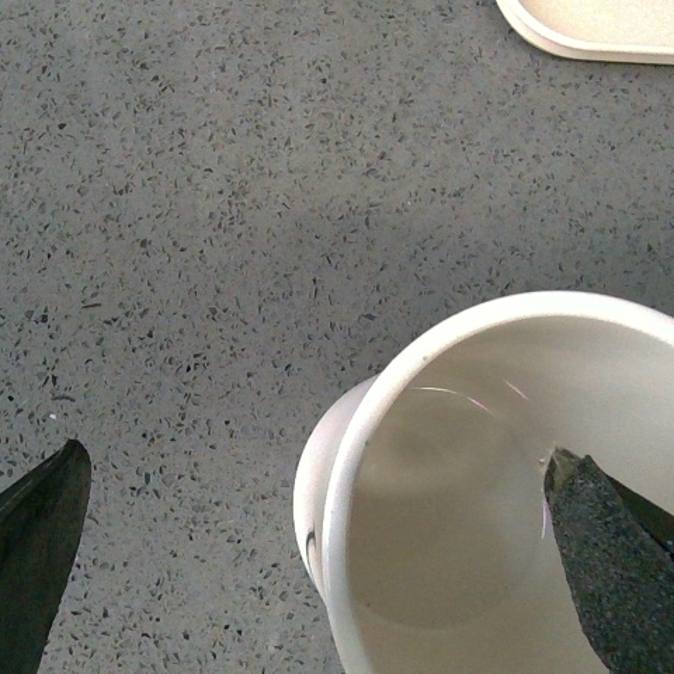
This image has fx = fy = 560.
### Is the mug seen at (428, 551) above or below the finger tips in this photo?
In the photo, the mug seen at (428, 551) is below the finger tips.

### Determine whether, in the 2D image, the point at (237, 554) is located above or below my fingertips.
In the 2D image, the point at (237, 554) is below the fingertips.

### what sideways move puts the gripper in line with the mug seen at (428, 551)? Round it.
Something like 4 centimeters to the right.

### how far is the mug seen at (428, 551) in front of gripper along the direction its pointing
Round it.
Approximately 4 centimeters.

